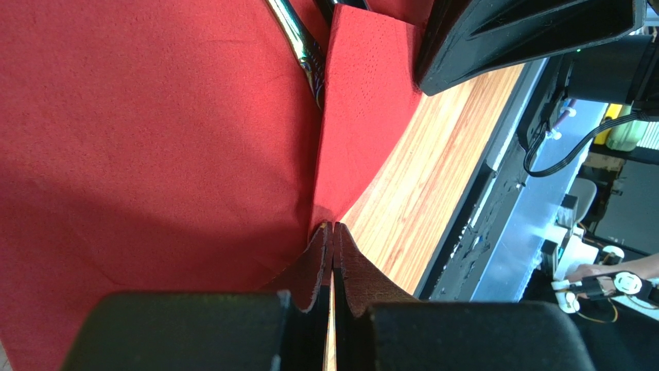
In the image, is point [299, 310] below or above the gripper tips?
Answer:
Below.
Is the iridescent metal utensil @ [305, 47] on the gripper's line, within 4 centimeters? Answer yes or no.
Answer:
No.
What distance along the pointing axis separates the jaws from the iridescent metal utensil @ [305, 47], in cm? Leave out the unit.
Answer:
2.4
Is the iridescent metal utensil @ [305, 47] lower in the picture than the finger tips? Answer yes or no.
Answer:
No.
